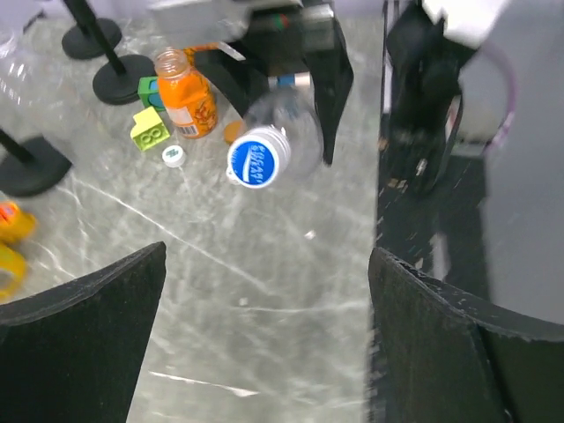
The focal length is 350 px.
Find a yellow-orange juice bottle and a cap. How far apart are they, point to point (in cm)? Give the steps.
Yellow-orange juice bottle: at (185, 92), depth ≈ 43.2 cm
Cap: at (173, 154), depth ≈ 47.1 cm
Gap across the image ≈ 7.7 cm
Depth gap = 47.1 - 43.2 = 3.9 cm
Total distance = √(gap across the image² + depth gap²) = √(7.7² + 3.9²) = 8.6 cm
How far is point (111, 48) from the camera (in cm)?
51.9
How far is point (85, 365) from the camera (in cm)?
8.8
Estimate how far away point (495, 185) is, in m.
0.401
